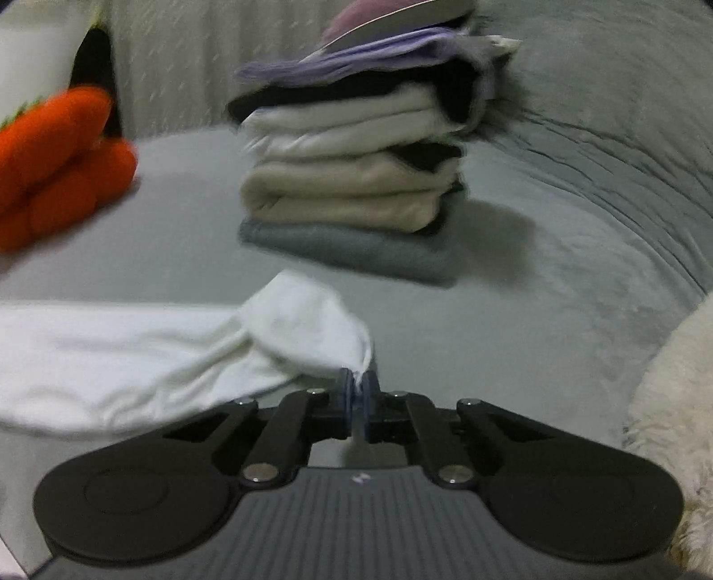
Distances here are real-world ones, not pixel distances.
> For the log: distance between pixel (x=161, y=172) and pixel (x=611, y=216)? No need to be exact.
84 cm
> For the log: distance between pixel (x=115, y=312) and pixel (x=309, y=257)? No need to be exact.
18 cm
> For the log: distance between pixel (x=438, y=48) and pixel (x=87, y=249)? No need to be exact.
45 cm
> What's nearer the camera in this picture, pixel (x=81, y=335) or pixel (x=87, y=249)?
Pixel (x=81, y=335)
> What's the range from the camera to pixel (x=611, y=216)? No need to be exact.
34 cm
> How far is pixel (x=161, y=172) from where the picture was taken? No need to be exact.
62 cm
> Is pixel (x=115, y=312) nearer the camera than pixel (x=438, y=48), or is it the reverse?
Pixel (x=438, y=48)
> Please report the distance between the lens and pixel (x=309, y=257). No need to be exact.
29 cm
